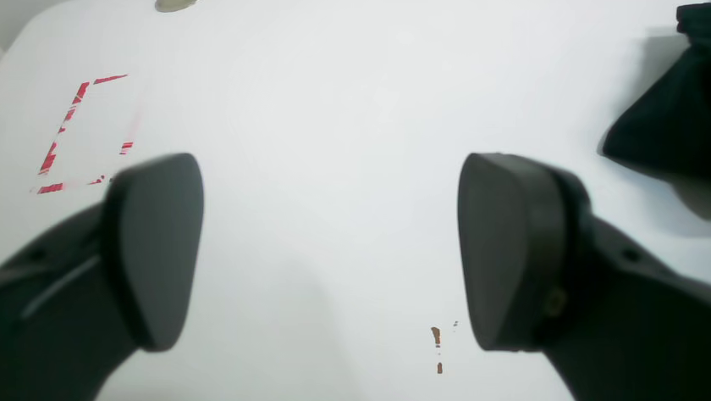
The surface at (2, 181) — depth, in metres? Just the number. 0.380
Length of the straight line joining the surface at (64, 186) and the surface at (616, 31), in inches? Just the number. 17.2
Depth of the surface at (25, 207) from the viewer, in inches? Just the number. 13.9
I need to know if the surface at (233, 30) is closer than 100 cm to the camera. Yes.
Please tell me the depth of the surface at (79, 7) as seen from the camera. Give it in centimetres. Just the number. 59.8
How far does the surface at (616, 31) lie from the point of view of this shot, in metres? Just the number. 0.342
